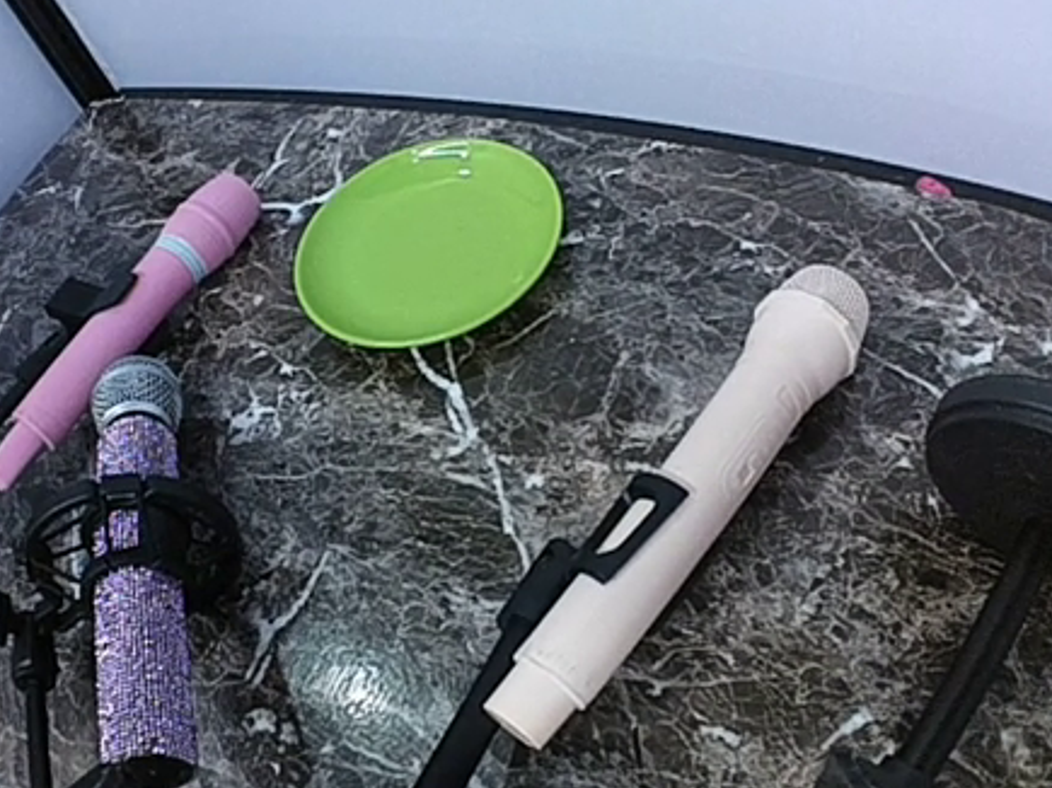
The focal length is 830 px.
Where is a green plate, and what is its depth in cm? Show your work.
Position in the image: (438, 238)
Opposite edges: (299, 291), (560, 194)
Size in the image = sqrt((560 - 299)**2 + (291 - 194)**2) = 278 px
Actual size ~ 15.0 cm
Distance = focal length * actual size / size in the image = 830 * 15.0 / 278 = 44.8 cm
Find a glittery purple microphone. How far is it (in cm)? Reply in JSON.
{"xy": [148, 733], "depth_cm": 26.4}
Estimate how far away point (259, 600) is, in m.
0.37
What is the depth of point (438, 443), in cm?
38.8
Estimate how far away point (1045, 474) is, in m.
0.22
